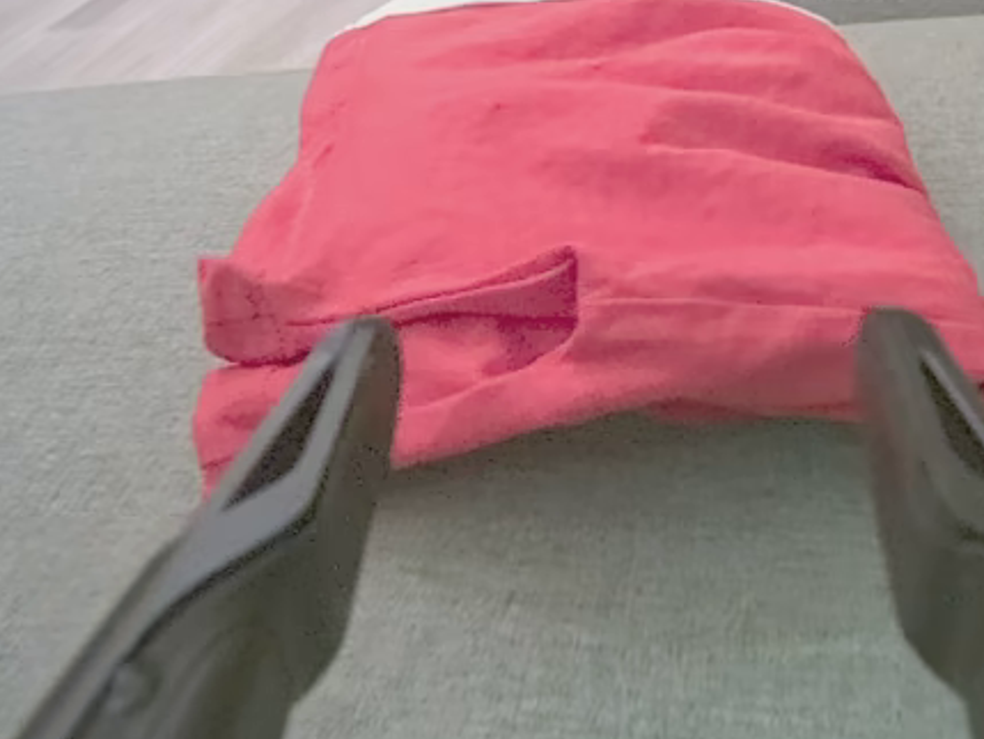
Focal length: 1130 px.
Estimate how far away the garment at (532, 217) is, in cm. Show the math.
Actual size ≈ 15.2 cm
Edges: (232, 250), (916, 176)
Size in the image = sqrt((916 - 232)^2 + (250 - 176)^2) = 688 px
Depth = focal length * actual size / size in the image = 1130 * 15.2 / 688 = 25.0 cm
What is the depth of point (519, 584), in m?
0.21
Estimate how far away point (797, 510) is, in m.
0.21
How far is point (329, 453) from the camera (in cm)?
9.0
